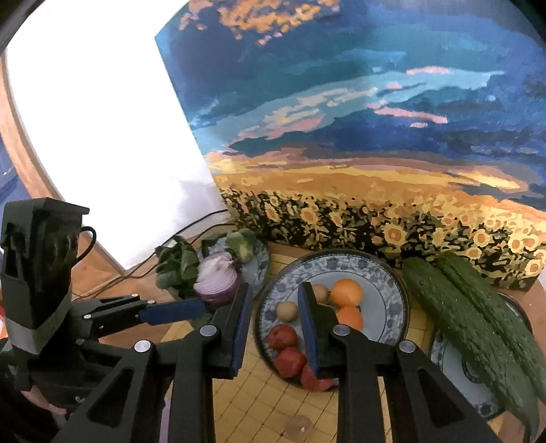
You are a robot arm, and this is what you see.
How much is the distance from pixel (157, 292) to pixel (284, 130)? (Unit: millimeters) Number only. 378
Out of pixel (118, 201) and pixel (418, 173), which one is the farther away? pixel (118, 201)
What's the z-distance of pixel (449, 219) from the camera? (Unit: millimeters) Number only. 165
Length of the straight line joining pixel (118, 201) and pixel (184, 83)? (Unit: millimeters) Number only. 300
